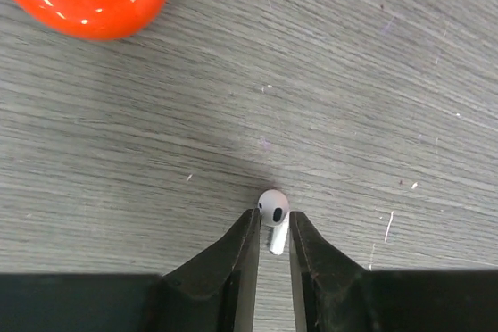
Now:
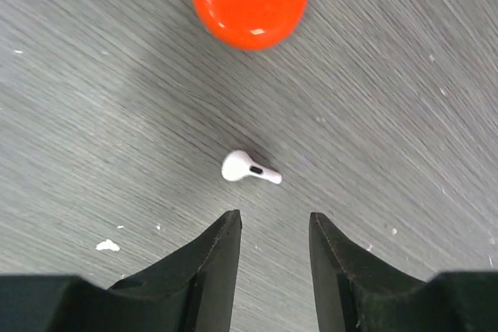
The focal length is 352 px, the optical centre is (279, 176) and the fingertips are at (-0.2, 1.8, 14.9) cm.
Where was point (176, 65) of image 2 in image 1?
[48, 93]
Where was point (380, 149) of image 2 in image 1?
[358, 95]
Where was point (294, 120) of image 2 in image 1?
[234, 102]
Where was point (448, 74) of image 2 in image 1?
out of view
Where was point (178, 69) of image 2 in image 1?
[54, 96]
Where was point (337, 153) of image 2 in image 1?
[306, 121]
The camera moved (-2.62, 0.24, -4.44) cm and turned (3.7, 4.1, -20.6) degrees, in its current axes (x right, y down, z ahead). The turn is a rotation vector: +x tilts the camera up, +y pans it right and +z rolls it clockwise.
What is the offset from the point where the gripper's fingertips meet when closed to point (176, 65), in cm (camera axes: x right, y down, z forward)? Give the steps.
Same point in image 1: (48, 93)
Lens distortion: small
Without the rotation = (48, 93) rotated by (-3.7, -4.1, 20.6) degrees = (58, 31)
Shift in x = 58 − 176 = -118 px
Pixels from centre = 58 − 279 = -221 px
Depth = (focal length × move right − pixels from centre × move ahead) ÷ shift = (352 × (-2.62) − (-221) × (-4.44)) ÷ (-118) = (-922.24 − 981.24) ÷ (-118) = -1903.48 ÷ (-118) = 16.1 cm
Right of the camera = (x − centre x) × depth ÷ focal length = (176 − 279) × 16.1 ÷ 352 = -4.7 cm
Down from the camera = (y − centre y) × depth ÷ focal length = (65 − 176) × 16.1 ÷ 352 = -5.1 cm
From the fingertips = (right, down, depth) − fingertips = (-4.7, -5.1, 16.1) − (-0.2, 1.8, 14.9) = (-4.5, -6.9, 1.2) cm
Is that point where the fingertips would close? no
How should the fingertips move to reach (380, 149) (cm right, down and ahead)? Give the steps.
Same point in image 1: (358, 95)
Lens distortion: small
Without the rotation = (358, 95) rotated by (-3.7, -4.1, 20.6) degrees = (351, 147)
Shift in x = 351 − 380 = -29 px
Pixels from centre = 351 − 279 = 72 px
Depth = (focal length × move right − pixels from centre × move ahead) ÷ shift = (352 × (-2.62) − 72 × (-4.44)) ÷ (-29) = (-922.24 − (-319.68)) ÷ (-29) = -602.56 ÷ (-29) = 20.8 cm
Right of the camera = (x − centre x) × depth ÷ focal length = (380 − 279) × 20.8 ÷ 352 = 6.0 cm
Down from the camera = (y − centre y) × depth ÷ focal length = (149 − 176) × 20.8 ÷ 352 = -1.6 cm
From the fingertips = (right, down, depth) − fingertips = (6.0, -1.6, 20.8) − (-0.2, 1.8, 14.9) = (6.2, -3.4, 5.9) cm
Is that point where the fingertips would close? no
